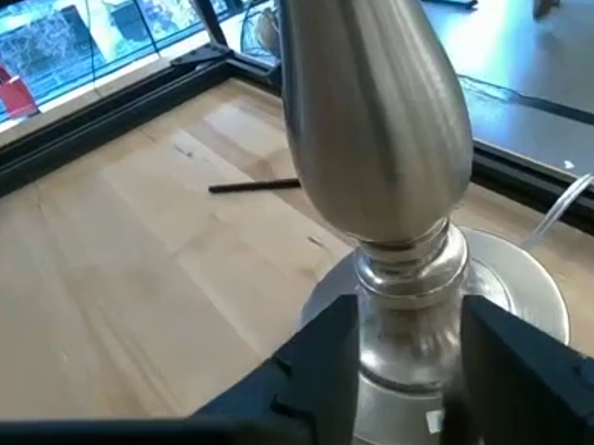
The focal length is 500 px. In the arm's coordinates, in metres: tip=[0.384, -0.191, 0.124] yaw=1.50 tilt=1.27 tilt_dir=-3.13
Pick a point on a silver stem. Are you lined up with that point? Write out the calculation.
Silver stem: pixel (377, 106)
Spot straight below the gripper: below the picture
Error right in the picture ≈ -0.003 m
Error up in the picture ≈ 0.053 m
Picture right, in the arm's axes = (cos(yaw), sin(yaw)) = (cos(1.50), sin(1.50)) = (0.071, 0.997)
Picture up, in the arm's axes = (-sin(yaw), cos(yaw)) = (-0.997, 0.071)
Move = error right × picture right + error up × picture up = -0.003 × (0.071, 0.997) + 0.053 × (-0.997, 0.071) = (-0.053, 0.001) m
Goal = tip + move = (0.384, -0.191) + (-0.053, 0.001) = (0.331, -0.190) m
Distance to move = √((-0.053)² + 0.001²) = 0.053 m
Lined up (within 0.02 m)? 0.053 ≥ 0.02, so no
